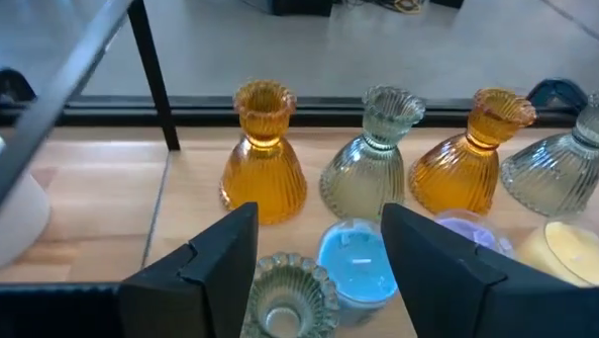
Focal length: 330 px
Q1. Fingertips to the blue candle at <353, 256>: how far? A rough figure will do. Tell me briefly.
A1. It measures 96 mm.

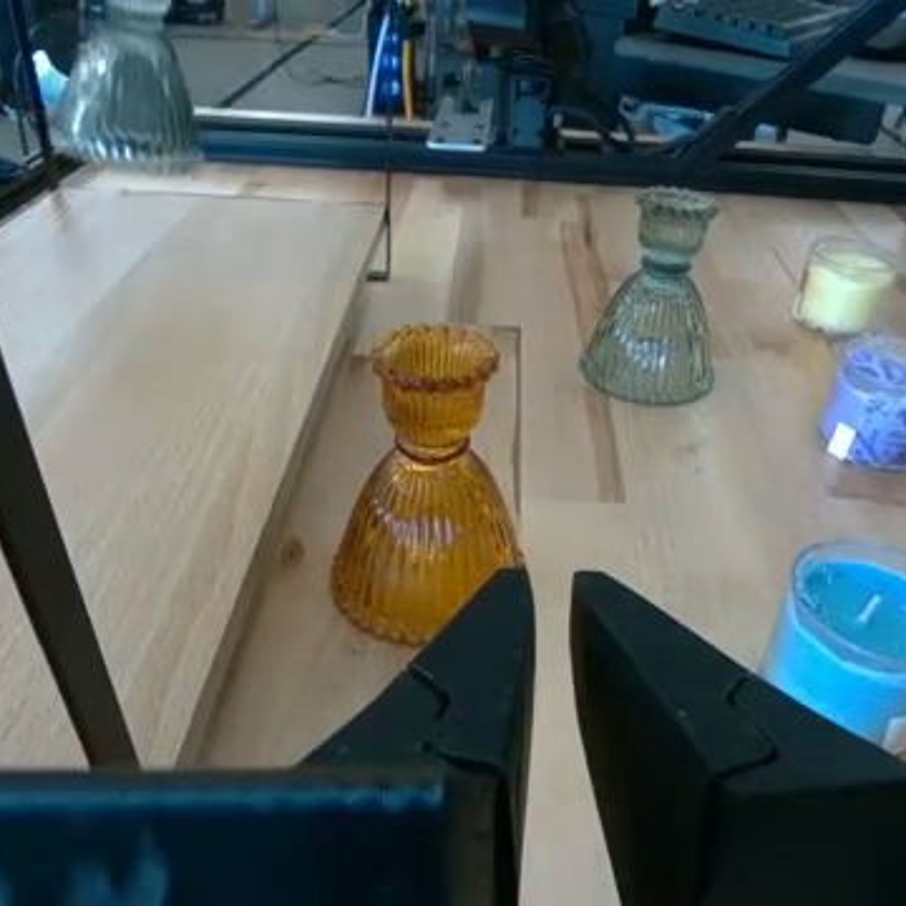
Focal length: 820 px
Q2. Fingertips to the blue candle at <872, 627>: how far? A rough figure will do. Tell me briefly.
A2. It measures 158 mm.

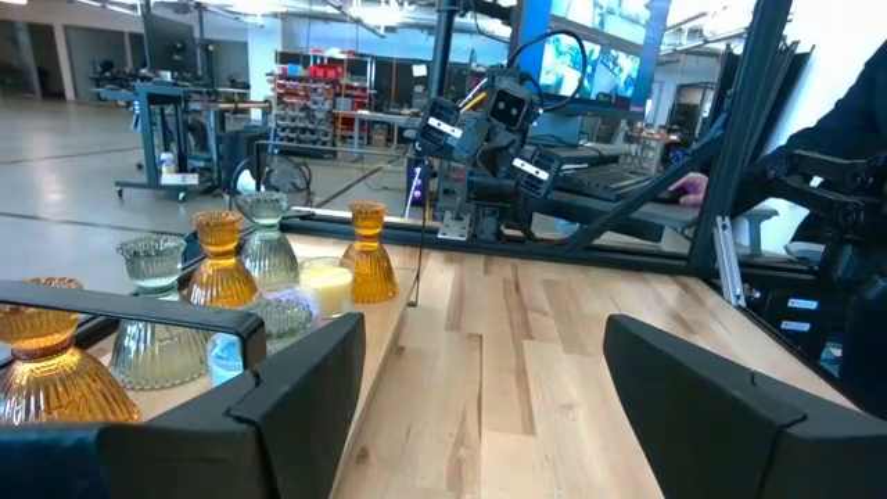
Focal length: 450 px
Q3. Fingertips to the yellow candle holder at <60, 388>: how far? A rough figure will do. Tell me briefly.
A3. It measures 237 mm.

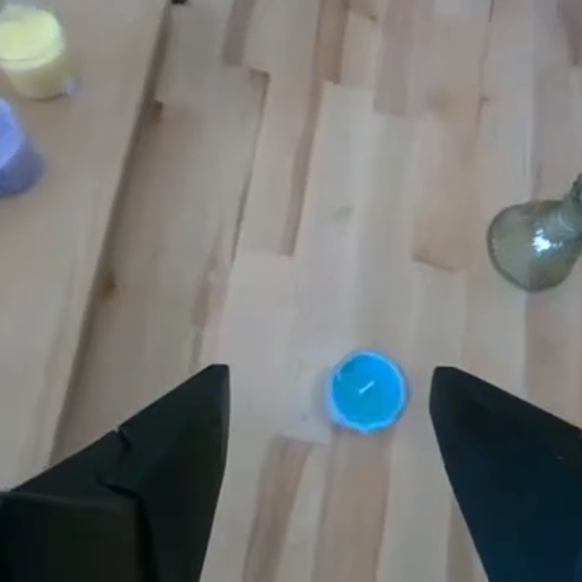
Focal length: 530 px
Q4. Fingertips to the blue candle at <369, 385>: how far? A rough figure will do. Tell me briefly.
A4. It measures 236 mm.

